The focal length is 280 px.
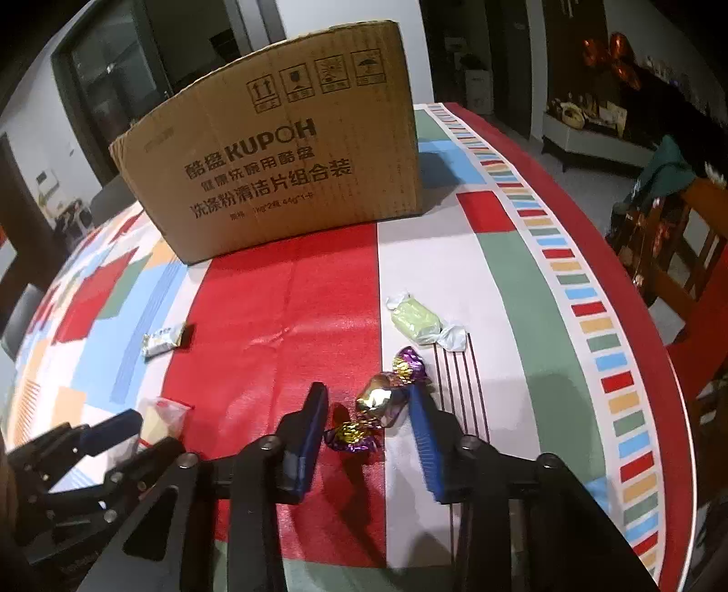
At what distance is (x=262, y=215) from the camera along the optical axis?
7.92 inches

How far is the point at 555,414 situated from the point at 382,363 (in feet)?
0.304

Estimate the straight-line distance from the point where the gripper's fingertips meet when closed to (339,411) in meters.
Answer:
0.019

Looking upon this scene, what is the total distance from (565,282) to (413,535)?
168 millimetres

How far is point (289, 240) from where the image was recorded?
224 mm

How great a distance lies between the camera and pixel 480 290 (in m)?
0.158

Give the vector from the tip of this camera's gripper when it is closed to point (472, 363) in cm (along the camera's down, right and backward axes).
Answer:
(-1.1, 5.1, -0.4)

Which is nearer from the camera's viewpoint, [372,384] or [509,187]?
[372,384]

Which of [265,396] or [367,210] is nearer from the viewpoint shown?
[265,396]

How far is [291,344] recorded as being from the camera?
0.528 feet

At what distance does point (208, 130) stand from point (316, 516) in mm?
232

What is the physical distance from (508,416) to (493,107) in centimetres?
370.1

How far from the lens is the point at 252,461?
0.217ft

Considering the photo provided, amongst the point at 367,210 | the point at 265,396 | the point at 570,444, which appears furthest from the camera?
the point at 367,210

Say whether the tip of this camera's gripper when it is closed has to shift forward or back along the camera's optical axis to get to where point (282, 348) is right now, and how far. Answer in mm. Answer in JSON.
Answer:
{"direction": "forward", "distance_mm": 31}

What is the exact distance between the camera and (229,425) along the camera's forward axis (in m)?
0.135

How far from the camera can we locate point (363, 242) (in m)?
0.203

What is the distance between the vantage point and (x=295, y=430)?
3.32 inches

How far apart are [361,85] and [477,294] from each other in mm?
144

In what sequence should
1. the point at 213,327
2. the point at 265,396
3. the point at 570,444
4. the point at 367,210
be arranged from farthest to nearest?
the point at 367,210 → the point at 213,327 → the point at 265,396 → the point at 570,444

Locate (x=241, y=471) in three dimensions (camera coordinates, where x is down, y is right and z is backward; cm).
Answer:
(4.2, -3.4, -6.1)

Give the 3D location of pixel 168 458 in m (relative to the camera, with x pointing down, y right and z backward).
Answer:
(0.077, -0.107, -0.107)

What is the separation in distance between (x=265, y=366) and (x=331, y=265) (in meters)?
0.084

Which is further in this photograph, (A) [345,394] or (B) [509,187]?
(B) [509,187]

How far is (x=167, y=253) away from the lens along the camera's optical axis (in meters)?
0.277

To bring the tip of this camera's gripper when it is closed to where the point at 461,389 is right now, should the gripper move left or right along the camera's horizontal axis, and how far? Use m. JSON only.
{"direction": "right", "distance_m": 0.044}

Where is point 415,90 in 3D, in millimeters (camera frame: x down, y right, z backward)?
(-1032, 220, -982)
